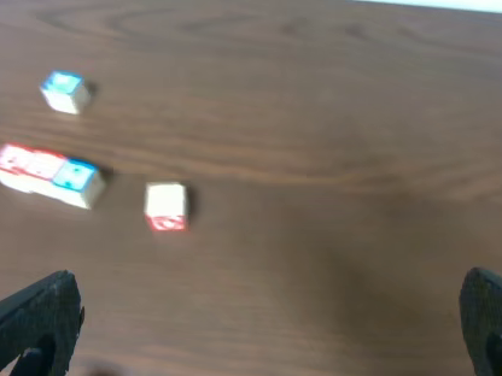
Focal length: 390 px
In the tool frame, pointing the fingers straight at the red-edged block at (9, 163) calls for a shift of 9.2 inches left and 3.2 inches down.
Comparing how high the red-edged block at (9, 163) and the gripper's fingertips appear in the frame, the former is higher.
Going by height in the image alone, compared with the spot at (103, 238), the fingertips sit lower.
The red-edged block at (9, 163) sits 13.9 inches from the camera.
